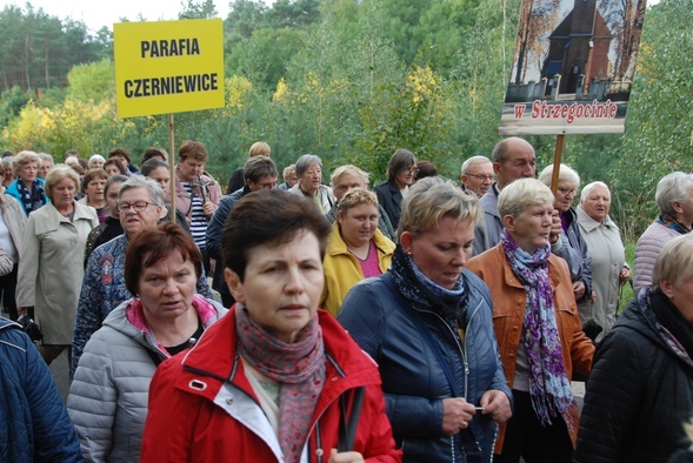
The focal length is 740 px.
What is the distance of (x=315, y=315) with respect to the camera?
216 centimetres

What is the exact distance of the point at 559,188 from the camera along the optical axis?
5.79m

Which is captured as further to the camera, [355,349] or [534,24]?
[534,24]

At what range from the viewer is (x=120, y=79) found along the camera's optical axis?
5.63m

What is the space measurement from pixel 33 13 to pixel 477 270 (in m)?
81.2

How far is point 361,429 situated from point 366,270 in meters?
2.49

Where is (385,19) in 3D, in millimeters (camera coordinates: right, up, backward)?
(3154, 17324, -60557)

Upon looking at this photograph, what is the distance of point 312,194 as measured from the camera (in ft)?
25.9

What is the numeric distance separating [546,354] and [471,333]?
0.88 m

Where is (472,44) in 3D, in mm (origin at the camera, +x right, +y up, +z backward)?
(5433, 8118, -32301)

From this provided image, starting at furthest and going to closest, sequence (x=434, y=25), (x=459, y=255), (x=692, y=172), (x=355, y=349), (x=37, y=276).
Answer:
(x=434, y=25), (x=692, y=172), (x=37, y=276), (x=459, y=255), (x=355, y=349)

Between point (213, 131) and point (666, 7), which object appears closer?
point (666, 7)

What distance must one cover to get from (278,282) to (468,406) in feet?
3.59

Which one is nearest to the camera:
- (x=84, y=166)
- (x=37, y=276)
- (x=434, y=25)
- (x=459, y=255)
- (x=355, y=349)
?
(x=355, y=349)

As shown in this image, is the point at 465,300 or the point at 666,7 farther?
the point at 666,7

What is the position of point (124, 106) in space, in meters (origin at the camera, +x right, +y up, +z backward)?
(-1.68, 0.95, -5.53)

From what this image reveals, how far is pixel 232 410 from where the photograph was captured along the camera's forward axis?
1.96 metres

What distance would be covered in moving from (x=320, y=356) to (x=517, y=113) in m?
3.28

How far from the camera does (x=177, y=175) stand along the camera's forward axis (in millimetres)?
8148

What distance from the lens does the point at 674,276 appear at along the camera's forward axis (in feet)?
9.40

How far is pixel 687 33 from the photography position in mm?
11643

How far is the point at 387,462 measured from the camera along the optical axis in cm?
217

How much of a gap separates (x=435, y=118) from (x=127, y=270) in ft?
29.9
